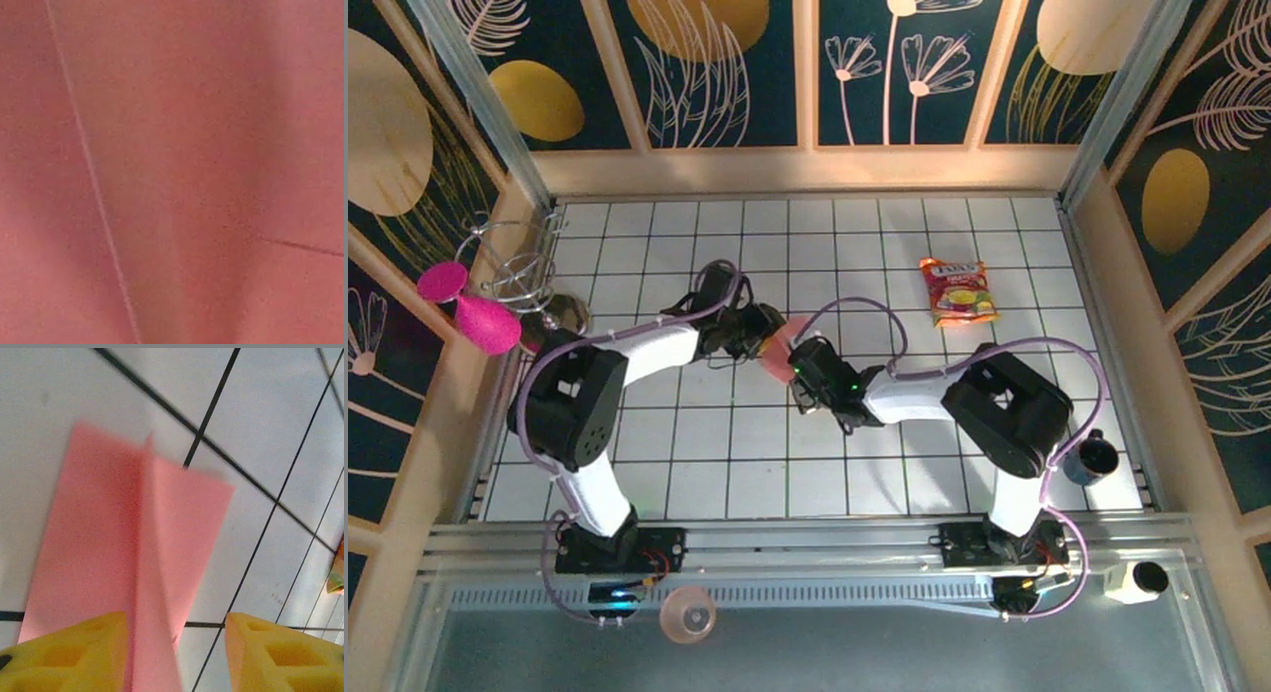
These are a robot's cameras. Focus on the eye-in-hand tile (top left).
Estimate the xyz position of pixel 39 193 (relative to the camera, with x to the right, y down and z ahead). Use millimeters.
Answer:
(-22, 4, 114)

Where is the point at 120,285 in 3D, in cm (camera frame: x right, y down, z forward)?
(-0.8, 1.8, 10.7)

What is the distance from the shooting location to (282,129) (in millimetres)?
111

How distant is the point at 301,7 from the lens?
11.8 cm

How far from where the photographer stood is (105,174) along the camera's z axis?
0.113 m

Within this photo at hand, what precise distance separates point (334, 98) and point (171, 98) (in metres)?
0.027

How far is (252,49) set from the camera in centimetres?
11.6

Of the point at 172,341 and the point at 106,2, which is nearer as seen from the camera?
the point at 172,341

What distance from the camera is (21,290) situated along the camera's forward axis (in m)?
0.109

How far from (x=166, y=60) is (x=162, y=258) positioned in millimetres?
34

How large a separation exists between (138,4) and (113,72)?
1.3cm

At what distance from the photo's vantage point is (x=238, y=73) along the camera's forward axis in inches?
4.54

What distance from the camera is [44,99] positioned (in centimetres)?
11.9

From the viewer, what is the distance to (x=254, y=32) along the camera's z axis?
117 millimetres

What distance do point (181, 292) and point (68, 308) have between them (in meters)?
0.018

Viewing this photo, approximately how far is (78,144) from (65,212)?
0.012 meters

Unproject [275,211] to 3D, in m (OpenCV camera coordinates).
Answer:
(0.016, 0.006, 0.107)

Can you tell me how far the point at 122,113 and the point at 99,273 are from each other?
27 mm

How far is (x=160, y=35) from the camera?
12.0 cm
